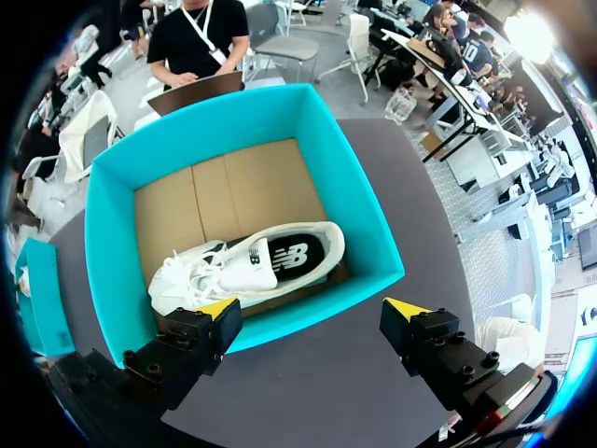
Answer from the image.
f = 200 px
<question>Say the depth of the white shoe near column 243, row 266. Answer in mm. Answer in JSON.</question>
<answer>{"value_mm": 199}</answer>
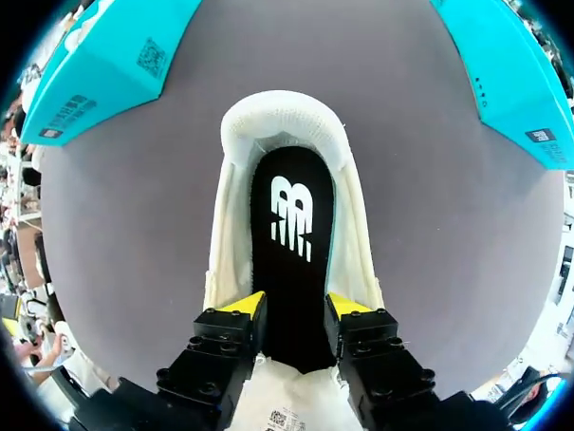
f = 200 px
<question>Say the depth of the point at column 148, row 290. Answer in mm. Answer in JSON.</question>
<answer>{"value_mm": 198}</answer>
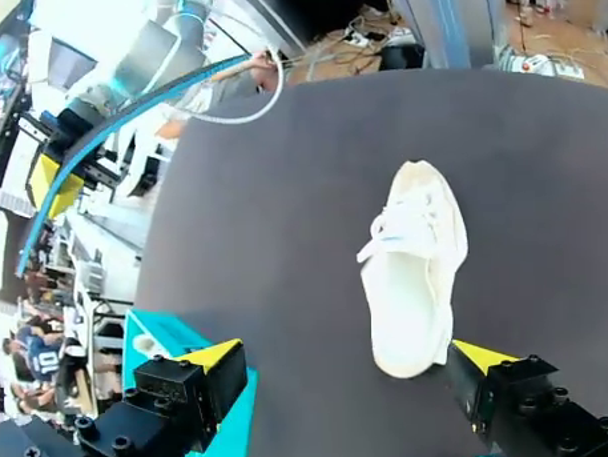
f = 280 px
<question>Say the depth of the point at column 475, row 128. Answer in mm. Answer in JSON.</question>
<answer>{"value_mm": 372}</answer>
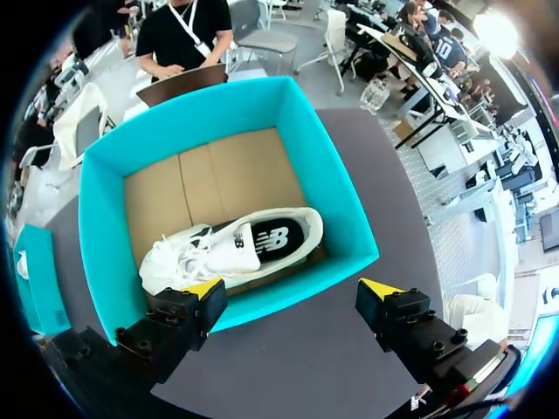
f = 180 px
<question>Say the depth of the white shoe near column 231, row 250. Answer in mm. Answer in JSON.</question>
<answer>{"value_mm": 197}</answer>
